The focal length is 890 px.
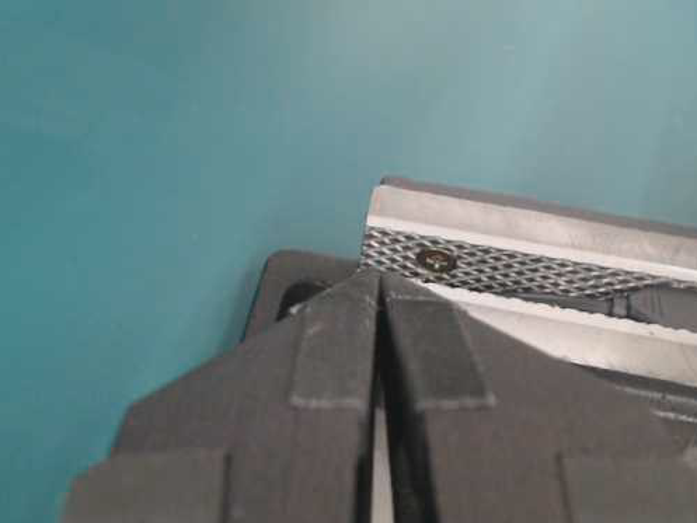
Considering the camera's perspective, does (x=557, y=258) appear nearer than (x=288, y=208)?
Yes

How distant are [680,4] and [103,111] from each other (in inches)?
11.30

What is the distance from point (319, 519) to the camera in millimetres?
74

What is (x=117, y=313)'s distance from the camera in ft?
0.932

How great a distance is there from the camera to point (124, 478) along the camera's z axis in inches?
3.03

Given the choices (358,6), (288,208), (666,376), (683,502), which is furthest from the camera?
(358,6)

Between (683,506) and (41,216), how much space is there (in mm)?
272

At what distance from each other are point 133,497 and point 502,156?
0.969 ft

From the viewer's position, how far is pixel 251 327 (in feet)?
0.895

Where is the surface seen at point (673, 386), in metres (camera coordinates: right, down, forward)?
(0.080, 0.031, 0.220)

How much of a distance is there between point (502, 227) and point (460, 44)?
0.178 metres

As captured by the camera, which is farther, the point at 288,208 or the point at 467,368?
the point at 288,208

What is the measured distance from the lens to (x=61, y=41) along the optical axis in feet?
1.222

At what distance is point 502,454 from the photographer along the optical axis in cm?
8.1

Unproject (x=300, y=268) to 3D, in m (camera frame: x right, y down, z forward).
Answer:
(-0.016, 0.002, 0.292)

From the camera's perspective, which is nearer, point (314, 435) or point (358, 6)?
point (314, 435)

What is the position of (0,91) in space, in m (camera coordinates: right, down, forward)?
(-0.137, -0.067, 0.348)

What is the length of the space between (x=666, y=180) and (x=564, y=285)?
130 millimetres

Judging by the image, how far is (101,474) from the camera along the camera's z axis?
0.254 ft

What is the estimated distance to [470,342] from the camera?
10.6 centimetres

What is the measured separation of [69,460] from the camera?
250 mm

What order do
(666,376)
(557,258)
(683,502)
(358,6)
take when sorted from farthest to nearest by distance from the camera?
(358,6), (557,258), (666,376), (683,502)

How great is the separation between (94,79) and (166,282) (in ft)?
0.368
